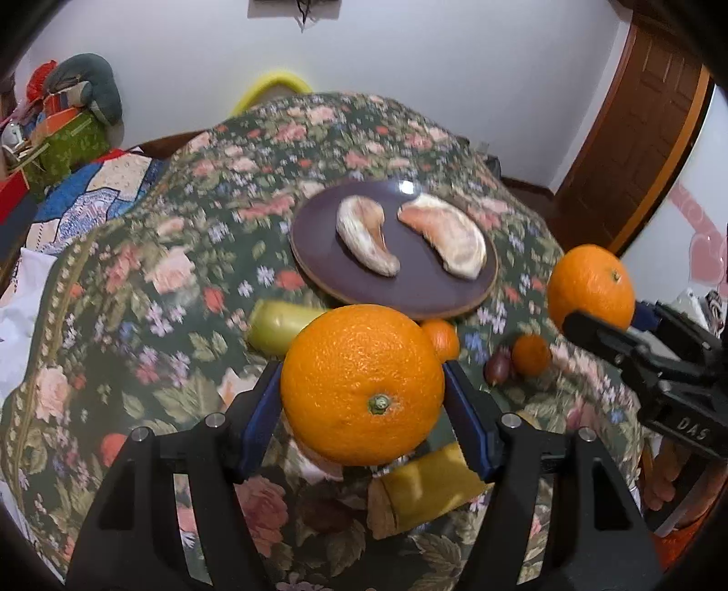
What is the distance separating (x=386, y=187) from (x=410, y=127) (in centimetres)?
33.1

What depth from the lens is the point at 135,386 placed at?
12.3cm

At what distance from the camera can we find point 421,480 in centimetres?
11.3

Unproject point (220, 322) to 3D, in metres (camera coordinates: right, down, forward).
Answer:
(-0.102, 0.021, 0.179)

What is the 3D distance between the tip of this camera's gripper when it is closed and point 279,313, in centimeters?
6.6

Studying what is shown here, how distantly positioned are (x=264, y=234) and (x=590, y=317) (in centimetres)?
25.1

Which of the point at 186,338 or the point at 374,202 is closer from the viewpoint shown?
the point at 186,338

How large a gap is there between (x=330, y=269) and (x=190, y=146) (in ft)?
1.634

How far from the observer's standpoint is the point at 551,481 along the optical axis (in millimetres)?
131

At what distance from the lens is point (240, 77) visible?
3.046 ft

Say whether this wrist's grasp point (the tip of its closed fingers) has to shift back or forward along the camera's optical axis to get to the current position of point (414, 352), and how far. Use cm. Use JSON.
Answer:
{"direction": "back", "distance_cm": 3.5}

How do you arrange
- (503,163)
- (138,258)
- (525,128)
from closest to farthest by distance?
1. (138,258)
2. (525,128)
3. (503,163)

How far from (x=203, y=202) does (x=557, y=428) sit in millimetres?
401

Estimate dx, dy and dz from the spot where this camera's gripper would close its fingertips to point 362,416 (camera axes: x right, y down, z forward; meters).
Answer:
(0.000, 0.005, -0.045)

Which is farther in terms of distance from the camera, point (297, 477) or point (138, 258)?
point (138, 258)

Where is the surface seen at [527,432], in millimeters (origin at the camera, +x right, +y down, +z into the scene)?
(48, 41, 66)

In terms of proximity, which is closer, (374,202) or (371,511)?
(371,511)

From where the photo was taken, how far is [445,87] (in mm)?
1177

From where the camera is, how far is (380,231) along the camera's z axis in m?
0.264

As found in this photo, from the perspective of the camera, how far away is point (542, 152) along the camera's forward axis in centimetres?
160.7

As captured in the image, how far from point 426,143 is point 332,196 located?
342 millimetres

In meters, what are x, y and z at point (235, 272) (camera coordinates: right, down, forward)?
(-0.104, -0.016, 0.207)

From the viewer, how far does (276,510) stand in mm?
110

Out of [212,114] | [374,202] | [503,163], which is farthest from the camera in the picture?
[503,163]

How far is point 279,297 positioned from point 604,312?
0.212m

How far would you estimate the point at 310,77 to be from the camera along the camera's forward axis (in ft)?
3.398

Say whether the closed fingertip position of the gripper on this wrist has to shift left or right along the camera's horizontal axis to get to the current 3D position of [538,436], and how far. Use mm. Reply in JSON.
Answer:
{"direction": "right", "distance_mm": 51}
